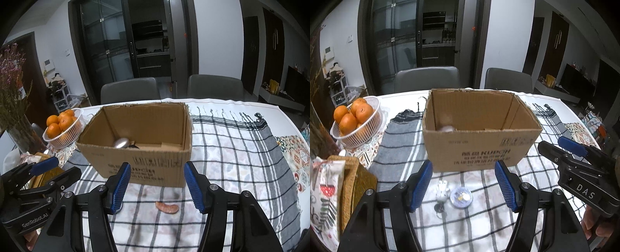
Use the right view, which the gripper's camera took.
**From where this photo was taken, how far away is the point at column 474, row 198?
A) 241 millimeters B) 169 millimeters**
A) 241 millimeters

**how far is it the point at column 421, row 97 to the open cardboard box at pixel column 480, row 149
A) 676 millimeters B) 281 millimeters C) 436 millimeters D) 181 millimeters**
C) 436 millimeters

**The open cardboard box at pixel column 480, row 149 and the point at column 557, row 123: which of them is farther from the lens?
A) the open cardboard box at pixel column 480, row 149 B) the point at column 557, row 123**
B) the point at column 557, row 123

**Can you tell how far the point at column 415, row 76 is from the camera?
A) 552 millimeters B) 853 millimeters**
A) 552 millimeters

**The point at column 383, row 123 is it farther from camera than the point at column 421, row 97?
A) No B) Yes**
A) No

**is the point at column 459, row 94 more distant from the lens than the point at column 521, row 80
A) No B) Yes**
A) No

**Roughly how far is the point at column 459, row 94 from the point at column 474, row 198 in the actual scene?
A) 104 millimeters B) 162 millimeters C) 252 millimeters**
C) 252 millimeters

